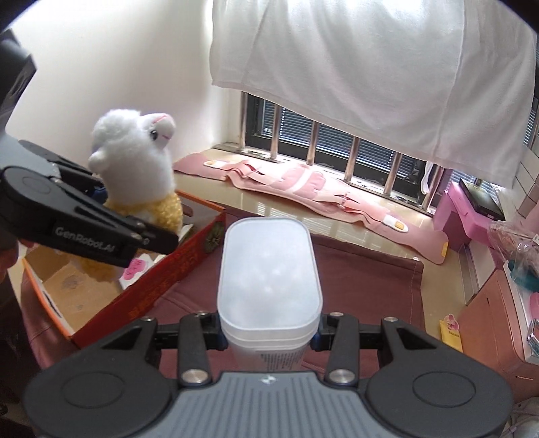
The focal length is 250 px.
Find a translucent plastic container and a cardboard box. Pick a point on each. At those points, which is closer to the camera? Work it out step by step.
Translucent plastic container: pixel (270, 294), depth ≈ 9.0 cm
Cardboard box: pixel (87, 309), depth ≈ 30.9 cm
Depths: 9.0 < 30.9
Closer to the camera: translucent plastic container
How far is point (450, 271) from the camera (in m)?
0.465
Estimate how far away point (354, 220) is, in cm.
57.0
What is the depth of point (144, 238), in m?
0.152
